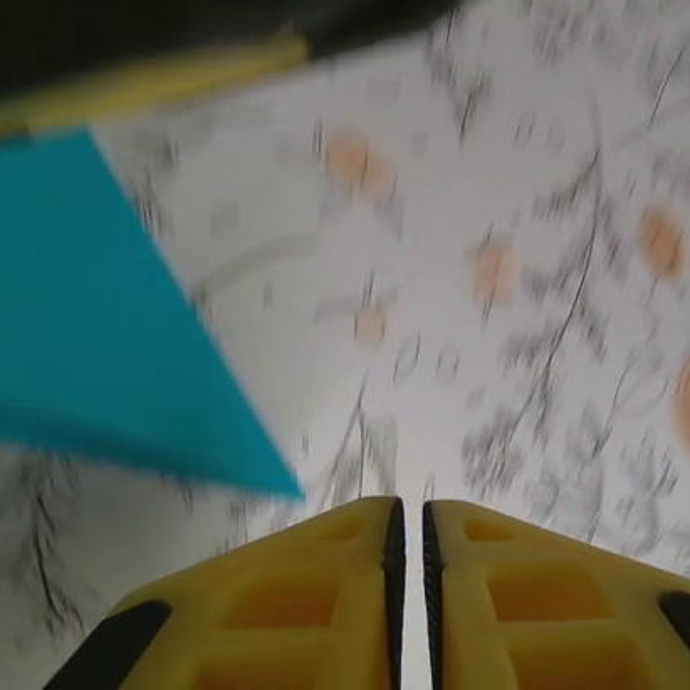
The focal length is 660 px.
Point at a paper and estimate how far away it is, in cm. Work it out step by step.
Pixel: (12, 304)
Edge pixels: (57, 450), (112, 174)
Apparent size = sqrt((112 - 57)**2 + (450 - 174)**2) = 281 px
Physical size ~ 5.7 cm
Distance from the camera = focal length * physical size / apparent size = 660 * 5.7 / 281 = 13.4 cm
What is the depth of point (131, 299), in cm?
13.5
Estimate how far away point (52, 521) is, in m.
0.12
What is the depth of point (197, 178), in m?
0.15
